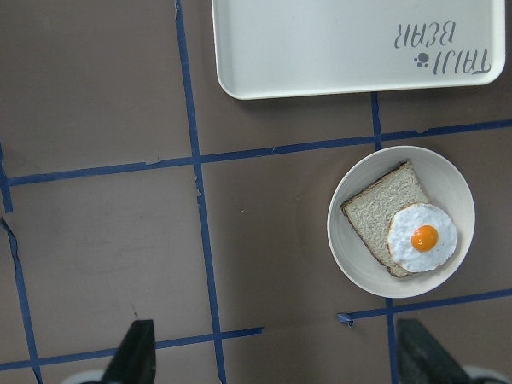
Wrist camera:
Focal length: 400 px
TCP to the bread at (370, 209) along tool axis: 35.6 cm
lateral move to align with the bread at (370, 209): Right by 15.3 cm
